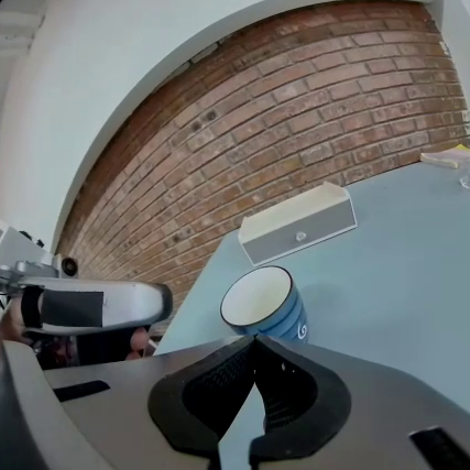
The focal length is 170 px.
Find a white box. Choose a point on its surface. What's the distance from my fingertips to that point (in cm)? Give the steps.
Where the fingertips would meet: at (245, 332), depth ≈ 10.7 cm
White box: at (319, 214), depth ≈ 30.2 cm
Ahead = object depth - fingertip depth = 30.2 - 10.7 = 19.5 cm
Right of the fingertips ≈ 13.0 cm
Down from the fingertips ≈ -13.1 cm
Distance = √(ahead² + right² + down²) = √(19.5² + 13.0² + (-13.1)²) = 26.8 cm
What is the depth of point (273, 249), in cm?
34.8
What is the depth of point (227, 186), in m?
0.62
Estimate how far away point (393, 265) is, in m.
0.20
